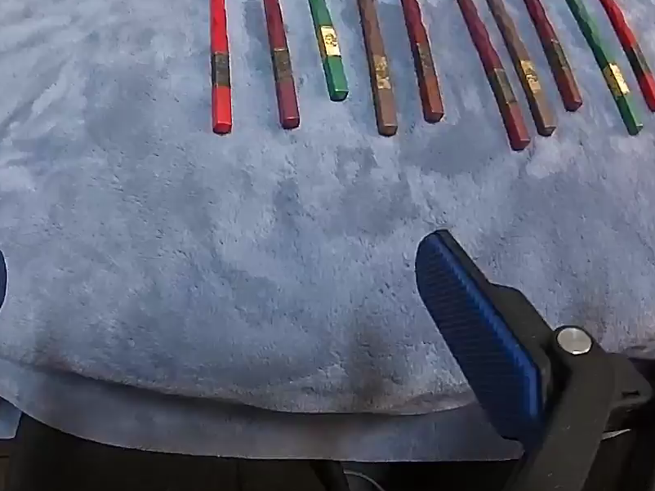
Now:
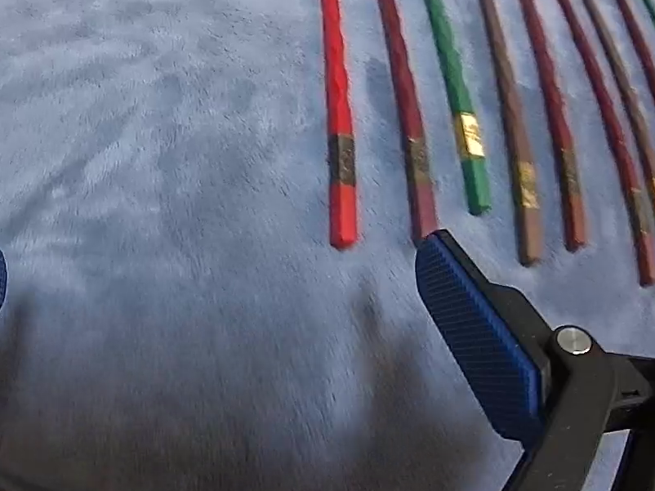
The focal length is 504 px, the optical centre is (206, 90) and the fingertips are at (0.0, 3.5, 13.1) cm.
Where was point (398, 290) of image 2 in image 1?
[269, 159]
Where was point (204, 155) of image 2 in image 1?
[115, 81]
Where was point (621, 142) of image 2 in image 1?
[483, 35]
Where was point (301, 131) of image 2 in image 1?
[189, 56]
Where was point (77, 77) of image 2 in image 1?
[24, 45]
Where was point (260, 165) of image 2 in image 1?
[158, 83]
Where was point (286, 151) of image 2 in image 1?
[177, 71]
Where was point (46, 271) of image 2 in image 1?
[6, 177]
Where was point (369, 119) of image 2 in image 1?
[245, 42]
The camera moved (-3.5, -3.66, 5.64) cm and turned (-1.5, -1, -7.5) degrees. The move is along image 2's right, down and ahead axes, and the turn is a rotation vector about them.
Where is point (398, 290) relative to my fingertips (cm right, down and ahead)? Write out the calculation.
Same point in image 1: (269, 159)
Lens distortion: too large to triangulate
Estimated depth ~ 13.9 cm
Right of the camera ~ 5.9 cm
Down from the camera ~ 6.2 cm
Offset = (right, down, depth) - fingertips = (5.9, 6.2, 13.9) - (0.0, 3.5, 13.1) = (5.9, 2.7, 0.8) cm
Between the fingers? no
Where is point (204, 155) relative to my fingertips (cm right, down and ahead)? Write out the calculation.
Same point in image 1: (115, 81)
Lens distortion: small
Corrected for the turn = (115, 81) rotated by (1.5, 1, 7.5) degrees = (127, 57)
Disparity in y = 57 - 155 = -98 px
Pixels from centre = 57 - 90 = -33 px
Depth = (focal length * move down - pixels from centre * move ahead) / disparity = (504 * (-3.66) - (-33) * 5.64) / (-98) = (-1844.64 - (-186.12)) / (-98) = -1658.52 / (-98) = 16.9 cm
Right of the camera = (x - centre x) * depth / focal length = (204 - 206) * 16.9 / 504 = -0.1 cm
Down from the camera = (y - centre y) * depth / focal length = (155 - 90) * 16.9 / 504 = 2.2 cm
Offset = (right, down, depth) - fingertips = (-0.1, 2.2, 16.9) - (0.0, 3.5, 13.1) = (-0.1, -1.3, 3.8) cm
Between the fingers? no
